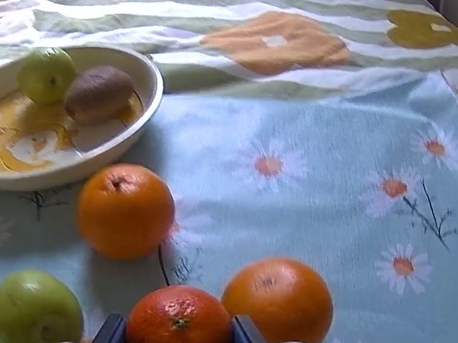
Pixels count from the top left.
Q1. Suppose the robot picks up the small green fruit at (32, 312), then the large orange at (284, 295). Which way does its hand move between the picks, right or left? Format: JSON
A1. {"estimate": "right"}

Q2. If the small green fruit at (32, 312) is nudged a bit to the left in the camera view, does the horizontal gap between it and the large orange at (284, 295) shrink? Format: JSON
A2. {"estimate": "no"}

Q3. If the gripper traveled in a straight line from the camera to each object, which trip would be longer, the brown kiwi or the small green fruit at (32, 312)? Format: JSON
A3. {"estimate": "the brown kiwi"}

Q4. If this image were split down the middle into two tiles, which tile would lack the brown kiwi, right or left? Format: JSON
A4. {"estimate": "right"}

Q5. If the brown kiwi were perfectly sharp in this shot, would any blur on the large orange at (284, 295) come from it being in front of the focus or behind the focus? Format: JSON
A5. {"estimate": "in front of the focus"}

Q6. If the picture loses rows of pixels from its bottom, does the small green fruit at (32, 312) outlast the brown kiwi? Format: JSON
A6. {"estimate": "no"}

